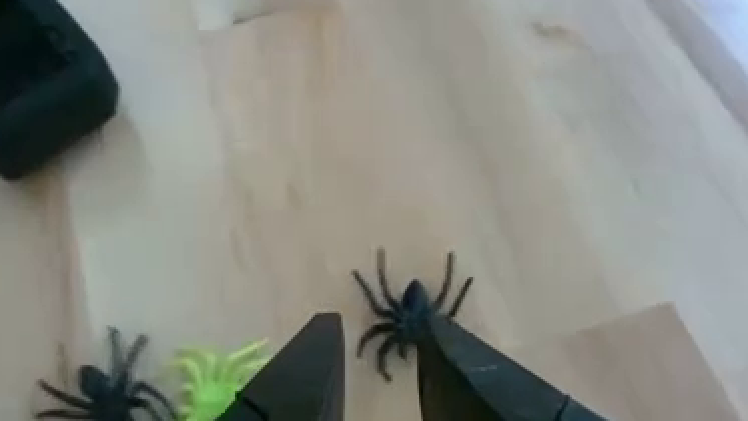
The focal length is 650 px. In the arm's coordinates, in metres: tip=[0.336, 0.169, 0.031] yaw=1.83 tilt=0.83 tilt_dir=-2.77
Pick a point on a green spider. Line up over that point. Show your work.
Green spider: pixel (220, 374)
Where the gripper would land: (404, 408)
Offset right in the image ~ -0.040 m
Offset up in the image ~ 0.008 m
Image right, in the arm's axes = (cos(yaw), sin(yaw)) = (cos(1.83), sin(1.83)) = (-0.256, 0.967)
Image up, in the arm's axes = (-sin(yaw), cos(yaw)) = (-0.967, -0.256)
Move = offset right * image right + offset up * image up = -0.040 * (-0.256, 0.967) + 0.008 * (-0.967, -0.256) = (0.003, -0.041) m
Goal = tip + move = (0.336, 0.169) + (0.003, -0.041) = (0.339, 0.128) m
Length of the move = sqrt(0.003**2 + (-0.041)**2) = 0.041 m
Lined up before the move (within 0.02 m)? 0.041 >= 0.02, so no
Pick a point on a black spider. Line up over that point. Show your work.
Black spider: pixel (405, 314)
Where the gripper would land: (404, 408)
Offset right in the image ~ 0.002 m
Offset up in the image ~ 0.022 m
Image right, in the arm's axes = (cos(yaw), sin(yaw)) = (cos(1.83), sin(1.83)) = (-0.256, 0.967)
Image up, in the arm's axes = (-sin(yaw), cos(yaw)) = (-0.967, -0.256)
Move = offset right * image right + offset up * image up = 0.002 * (-0.256, 0.967) + 0.022 * (-0.967, -0.256) = (-0.022, -0.004) m
Goal = tip + move = (0.336, 0.169) + (-0.022, -0.004) = (0.314, 0.165) m
Length of the move = sqrt((-0.022)**2 + (-0.004)**2) = 0.022 m
Lined up before the move (within 0.02 m)? 0.022 >= 0.02, so no
